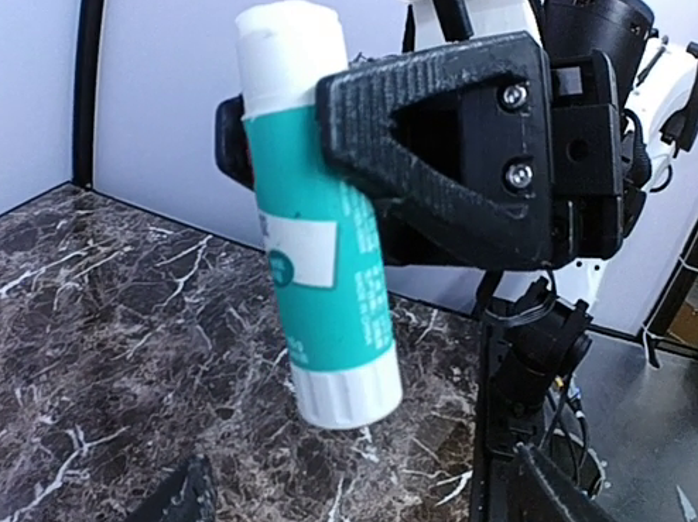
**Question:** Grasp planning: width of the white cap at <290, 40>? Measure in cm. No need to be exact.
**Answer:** Approximately 2 cm.

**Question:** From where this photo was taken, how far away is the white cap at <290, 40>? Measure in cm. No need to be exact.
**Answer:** Approximately 8 cm.

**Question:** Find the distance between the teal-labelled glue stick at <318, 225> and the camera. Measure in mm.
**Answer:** Approximately 88 mm.

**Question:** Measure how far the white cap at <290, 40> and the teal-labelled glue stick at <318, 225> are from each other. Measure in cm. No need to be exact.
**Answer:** Approximately 3 cm.

